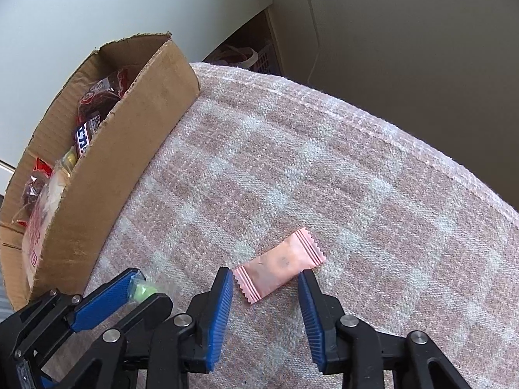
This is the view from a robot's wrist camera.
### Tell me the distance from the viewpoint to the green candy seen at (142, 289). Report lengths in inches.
About 5.2 in.

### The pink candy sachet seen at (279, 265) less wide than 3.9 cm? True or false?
True.

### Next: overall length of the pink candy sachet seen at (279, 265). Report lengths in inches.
2.0 in end to end.

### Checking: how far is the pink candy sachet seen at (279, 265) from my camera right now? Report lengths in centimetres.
Approximately 13.3 cm.

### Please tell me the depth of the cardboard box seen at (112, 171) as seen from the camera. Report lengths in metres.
0.142 m from the camera.

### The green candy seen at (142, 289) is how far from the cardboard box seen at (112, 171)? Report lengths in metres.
That's roughly 0.084 m.

